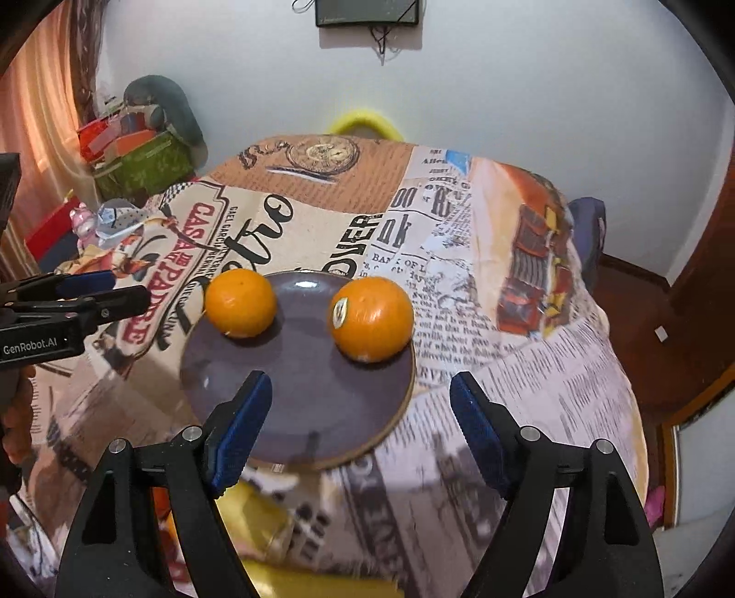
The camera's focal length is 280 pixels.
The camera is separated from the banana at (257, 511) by 13.1 centimetres.
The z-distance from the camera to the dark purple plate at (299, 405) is 20.4 centimetres.
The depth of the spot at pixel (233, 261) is 32.3 centimetres.
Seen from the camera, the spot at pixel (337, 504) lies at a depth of 15.8 centimetres.
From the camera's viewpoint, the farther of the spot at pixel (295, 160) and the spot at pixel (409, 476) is the spot at pixel (295, 160).
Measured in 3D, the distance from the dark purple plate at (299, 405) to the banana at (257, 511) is 8.9 centimetres.
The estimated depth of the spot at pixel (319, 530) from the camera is 14.5 centimetres.
